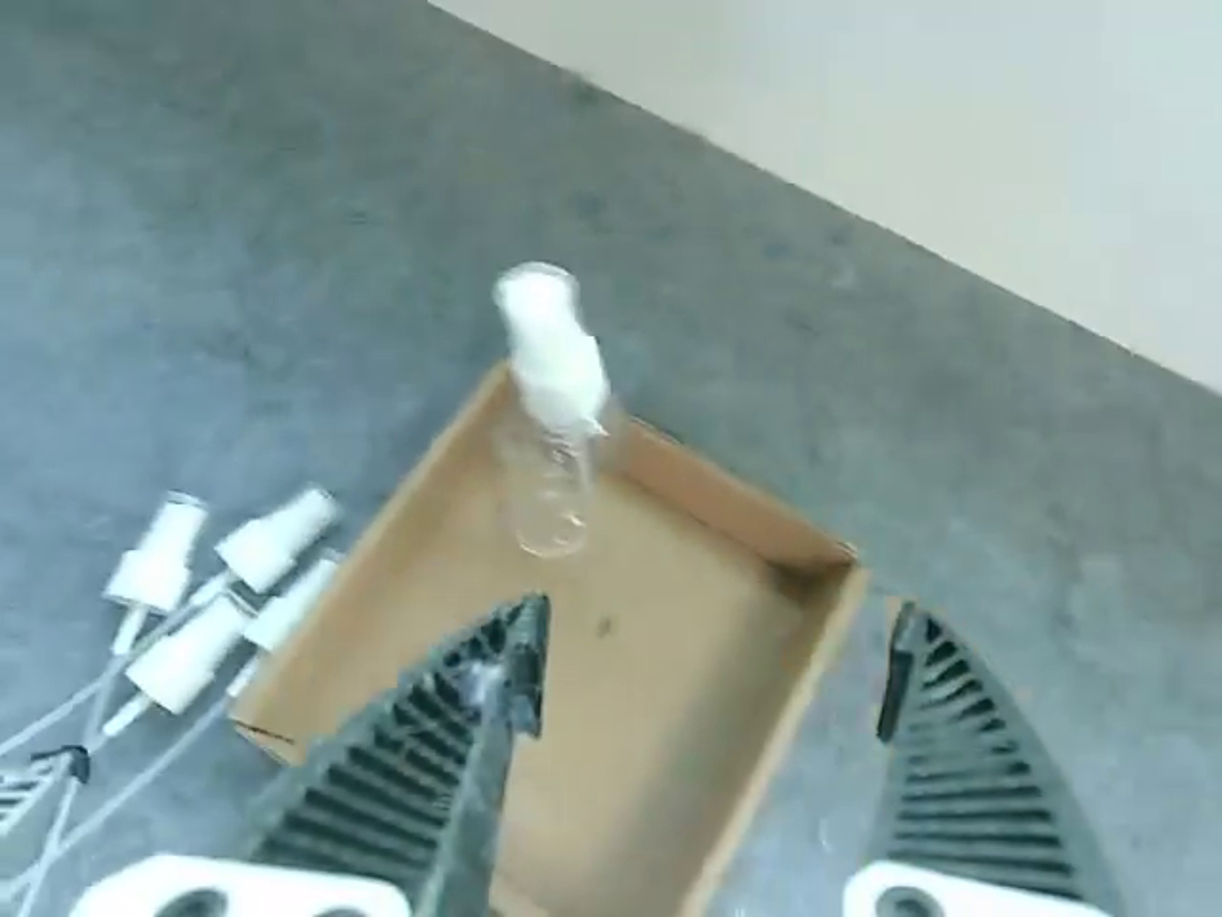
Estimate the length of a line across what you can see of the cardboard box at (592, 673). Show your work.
Real size ≈ 15.1 cm
Opposite edges: (376, 522), (763, 792)
Size in the image = √((763 − 376)² + (792 − 522)²) = 472 px
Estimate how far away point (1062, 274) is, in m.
0.38
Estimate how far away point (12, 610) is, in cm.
30.5
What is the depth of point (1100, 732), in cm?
32.5
